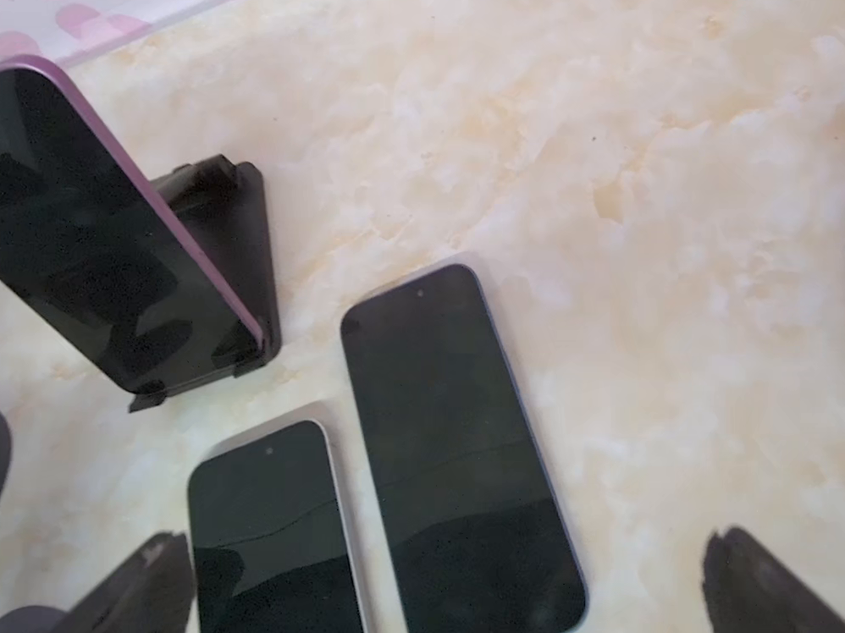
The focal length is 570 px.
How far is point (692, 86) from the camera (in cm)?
29.7
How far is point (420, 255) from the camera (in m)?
0.292
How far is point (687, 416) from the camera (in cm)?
23.5
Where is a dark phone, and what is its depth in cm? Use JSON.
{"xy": [489, 581], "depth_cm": 22.0}
